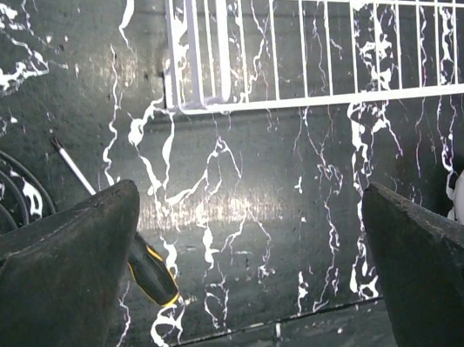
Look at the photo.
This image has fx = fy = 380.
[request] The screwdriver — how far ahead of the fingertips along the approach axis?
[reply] 2.3 centimeters
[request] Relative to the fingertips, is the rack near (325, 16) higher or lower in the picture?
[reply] higher
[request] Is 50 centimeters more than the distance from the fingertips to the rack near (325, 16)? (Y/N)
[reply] Y
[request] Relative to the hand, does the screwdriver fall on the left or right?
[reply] left
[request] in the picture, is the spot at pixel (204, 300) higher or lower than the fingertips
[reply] lower
